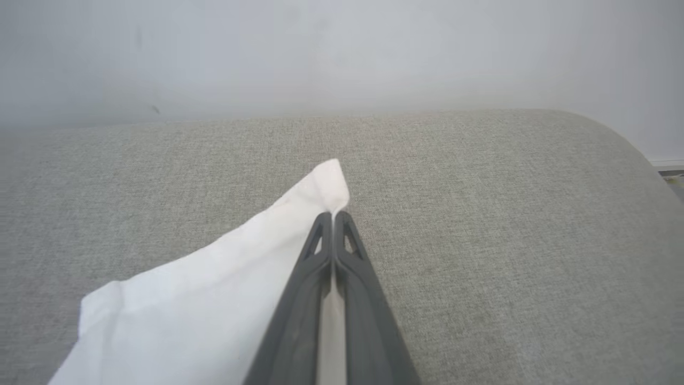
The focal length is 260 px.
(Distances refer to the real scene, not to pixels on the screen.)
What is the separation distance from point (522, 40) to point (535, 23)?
18 millimetres

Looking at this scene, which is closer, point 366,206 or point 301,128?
point 366,206

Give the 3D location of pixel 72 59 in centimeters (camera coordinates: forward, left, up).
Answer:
(24.4, 27.1, 15.3)

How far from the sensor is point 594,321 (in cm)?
12.8

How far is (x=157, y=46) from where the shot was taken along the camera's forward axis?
0.248 m

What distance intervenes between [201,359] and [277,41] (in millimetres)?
278

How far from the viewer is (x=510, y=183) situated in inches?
6.83

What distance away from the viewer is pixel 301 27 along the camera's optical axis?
251mm

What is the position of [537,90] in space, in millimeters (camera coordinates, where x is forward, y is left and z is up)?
(345, -263, 165)

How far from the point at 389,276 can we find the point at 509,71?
0.333 metres

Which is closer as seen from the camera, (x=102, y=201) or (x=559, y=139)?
(x=102, y=201)

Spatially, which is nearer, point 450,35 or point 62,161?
point 62,161

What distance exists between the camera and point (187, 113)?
316mm

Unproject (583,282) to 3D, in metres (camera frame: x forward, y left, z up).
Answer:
(0.139, -0.133, -0.039)

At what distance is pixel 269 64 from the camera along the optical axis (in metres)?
0.278

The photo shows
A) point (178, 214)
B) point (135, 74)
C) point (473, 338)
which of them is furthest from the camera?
point (135, 74)

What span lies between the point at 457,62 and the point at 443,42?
0.034 meters

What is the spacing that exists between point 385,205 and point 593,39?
360 millimetres

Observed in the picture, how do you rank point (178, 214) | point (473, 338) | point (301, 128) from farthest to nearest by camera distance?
point (301, 128)
point (178, 214)
point (473, 338)

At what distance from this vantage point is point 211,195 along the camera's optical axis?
0.492 ft

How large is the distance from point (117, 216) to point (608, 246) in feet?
0.942

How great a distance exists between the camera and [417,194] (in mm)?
161

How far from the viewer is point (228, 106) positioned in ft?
1.037
